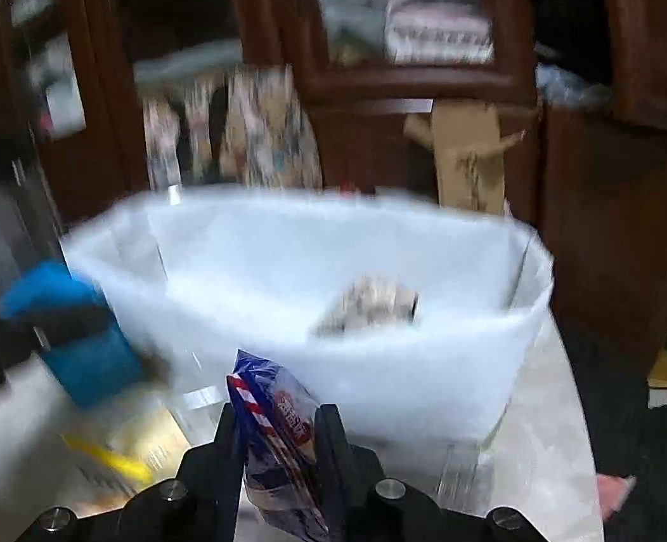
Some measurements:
| closer to viewer the spot at (103, 233) vs the spot at (66, 479) | The spot at (66, 479) |
| closer to viewer the spot at (508, 416) vs the spot at (106, 532) | The spot at (106, 532) |
| closer to viewer the spot at (73, 19) vs the spot at (219, 344) | The spot at (219, 344) |
| viewer distance to the spot at (412, 48) | 531 millimeters |
| distance between the spot at (508, 416) and the spot at (66, 479) | 298 millimeters |
